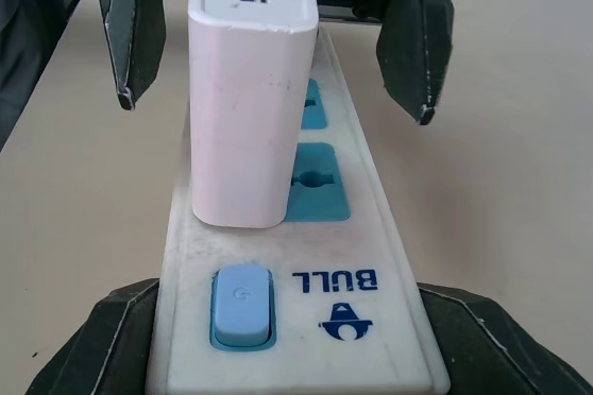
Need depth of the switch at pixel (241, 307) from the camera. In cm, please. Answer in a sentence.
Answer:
Looking through the camera, the switch at pixel (241, 307) is about 8.1 cm away.
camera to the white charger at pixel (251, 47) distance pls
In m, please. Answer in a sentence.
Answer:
From the lens, the white charger at pixel (251, 47) is about 0.075 m away.
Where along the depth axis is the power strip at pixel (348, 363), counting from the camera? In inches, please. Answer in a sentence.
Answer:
Measured from the camera, the power strip at pixel (348, 363) is 3.0 in away.
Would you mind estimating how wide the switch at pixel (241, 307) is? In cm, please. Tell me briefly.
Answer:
In reality, the switch at pixel (241, 307) is 1.1 cm wide.
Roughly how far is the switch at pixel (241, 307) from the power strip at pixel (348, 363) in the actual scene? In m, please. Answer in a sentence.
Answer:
The vector from the switch at pixel (241, 307) to the power strip at pixel (348, 363) has a length of 0.022 m.
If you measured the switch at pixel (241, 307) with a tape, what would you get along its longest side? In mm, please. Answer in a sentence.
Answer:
The overall length of the switch at pixel (241, 307) works out to 17 mm.
